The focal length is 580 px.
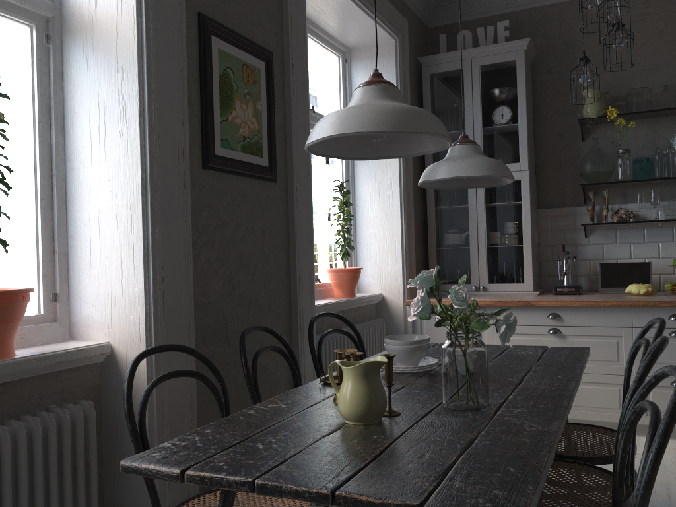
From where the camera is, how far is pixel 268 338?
8.77 ft

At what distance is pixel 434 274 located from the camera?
66.1 inches

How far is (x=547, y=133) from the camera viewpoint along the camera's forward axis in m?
4.67

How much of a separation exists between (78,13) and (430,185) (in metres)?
1.48

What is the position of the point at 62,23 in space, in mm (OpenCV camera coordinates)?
(-1106, -846, 2150)

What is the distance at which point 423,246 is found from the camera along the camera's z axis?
4.75 metres

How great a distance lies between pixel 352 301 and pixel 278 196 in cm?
128

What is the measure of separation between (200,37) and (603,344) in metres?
2.96

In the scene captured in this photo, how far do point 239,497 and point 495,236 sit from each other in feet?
10.2

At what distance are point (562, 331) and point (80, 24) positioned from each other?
317cm

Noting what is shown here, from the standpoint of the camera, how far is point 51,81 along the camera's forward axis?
2.13 metres

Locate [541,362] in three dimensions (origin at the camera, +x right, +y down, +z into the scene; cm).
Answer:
(72, 44, 235)

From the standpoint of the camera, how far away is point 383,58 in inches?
171

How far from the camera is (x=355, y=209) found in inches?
175

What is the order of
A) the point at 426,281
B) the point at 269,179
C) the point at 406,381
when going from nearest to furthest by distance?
the point at 426,281, the point at 406,381, the point at 269,179

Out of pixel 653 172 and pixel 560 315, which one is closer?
pixel 560 315

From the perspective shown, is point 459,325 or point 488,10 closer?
point 459,325

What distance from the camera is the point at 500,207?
4.44m

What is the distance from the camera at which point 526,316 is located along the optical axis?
12.8 feet

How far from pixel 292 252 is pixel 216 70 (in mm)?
921

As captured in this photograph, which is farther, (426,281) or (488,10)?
(488,10)

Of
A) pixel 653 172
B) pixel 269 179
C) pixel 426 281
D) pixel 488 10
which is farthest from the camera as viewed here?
pixel 488 10

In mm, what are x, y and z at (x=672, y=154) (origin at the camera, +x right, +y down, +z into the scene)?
(2244, -721, 4244)
